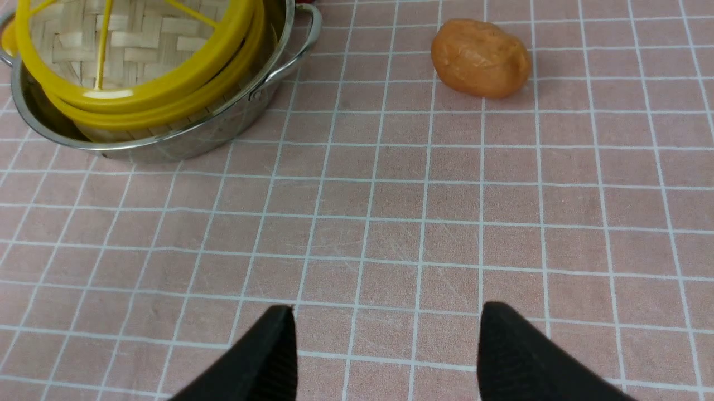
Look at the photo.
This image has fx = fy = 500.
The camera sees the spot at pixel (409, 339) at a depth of 38.3 cm.
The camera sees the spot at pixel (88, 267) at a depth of 45.8 cm.
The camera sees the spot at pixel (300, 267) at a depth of 42.7 cm.
